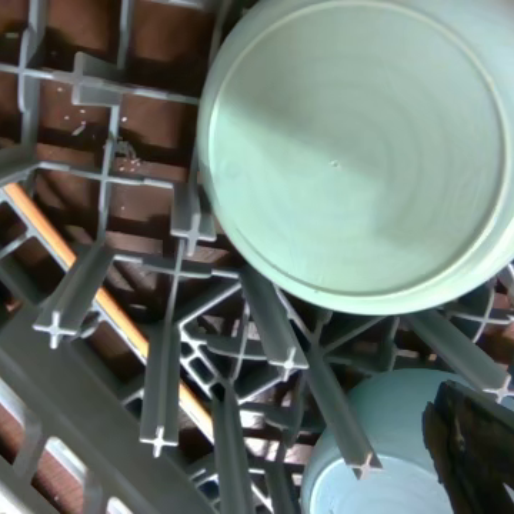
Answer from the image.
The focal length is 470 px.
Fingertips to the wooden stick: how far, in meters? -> 0.150
